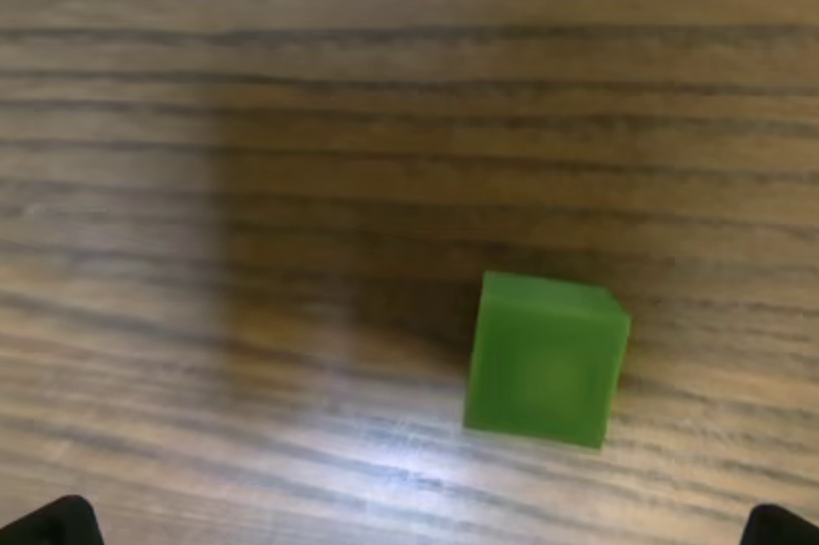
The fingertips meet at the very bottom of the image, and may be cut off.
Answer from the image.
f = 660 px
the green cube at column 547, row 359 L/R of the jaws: right
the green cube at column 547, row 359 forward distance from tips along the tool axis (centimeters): 2.8
